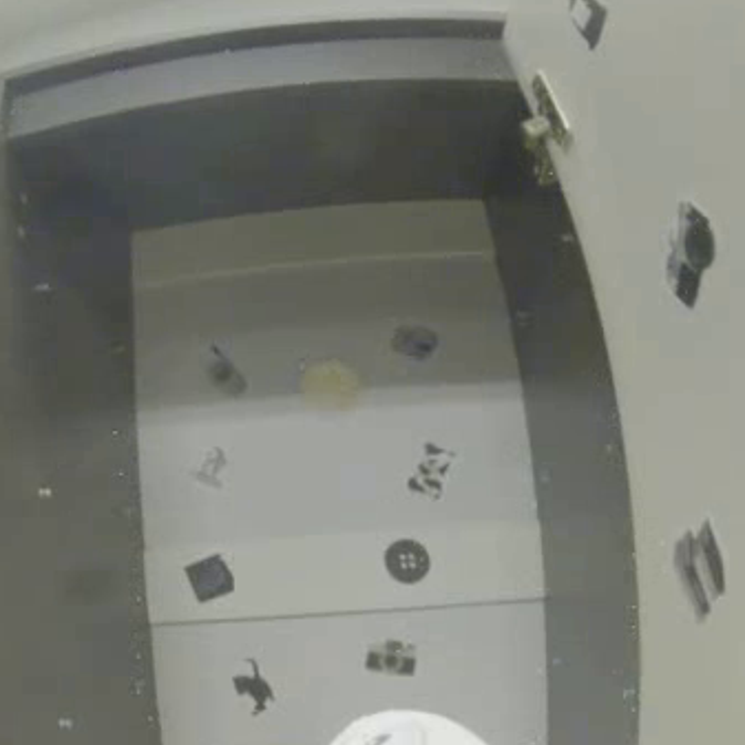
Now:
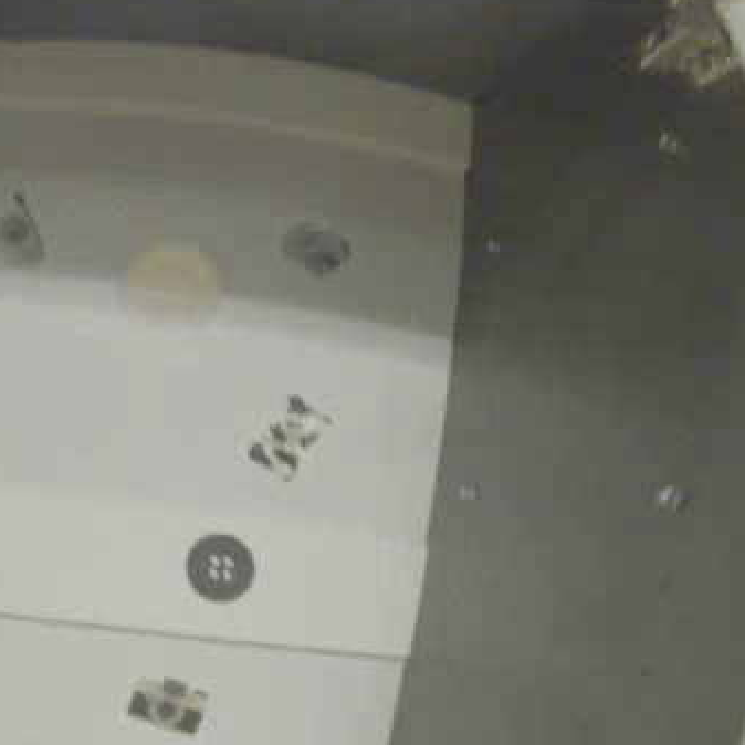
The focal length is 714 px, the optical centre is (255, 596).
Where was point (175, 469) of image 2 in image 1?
[363, 505]
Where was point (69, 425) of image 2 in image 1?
[292, 491]
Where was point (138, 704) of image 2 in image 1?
[372, 660]
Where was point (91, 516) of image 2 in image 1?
[321, 544]
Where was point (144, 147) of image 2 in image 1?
[277, 295]
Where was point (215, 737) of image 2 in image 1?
[427, 673]
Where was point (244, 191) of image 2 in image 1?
[353, 314]
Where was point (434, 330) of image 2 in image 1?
[506, 377]
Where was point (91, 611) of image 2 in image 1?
[334, 604]
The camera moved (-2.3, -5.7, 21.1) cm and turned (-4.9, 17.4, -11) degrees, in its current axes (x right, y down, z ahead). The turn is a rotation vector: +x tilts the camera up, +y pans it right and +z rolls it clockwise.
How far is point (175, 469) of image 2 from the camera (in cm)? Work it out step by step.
In image 1: (363, 505)
Lens distortion: too large to triangulate
Depth by eye ≈ 37.3 cm
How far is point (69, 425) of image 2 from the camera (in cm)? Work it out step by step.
In image 1: (292, 491)
Lens distortion: too large to triangulate
Depth by eye ≈ 36.2 cm
